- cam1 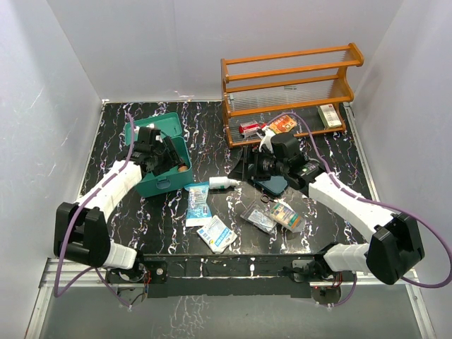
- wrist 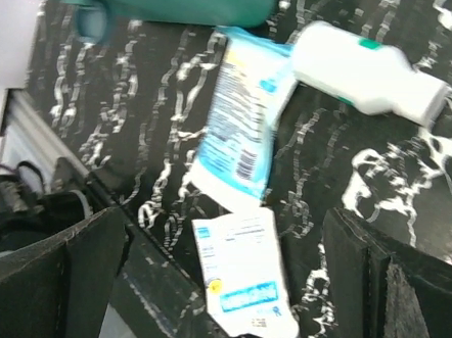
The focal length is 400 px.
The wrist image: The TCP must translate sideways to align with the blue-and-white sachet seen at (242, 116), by 9 mm to the right.
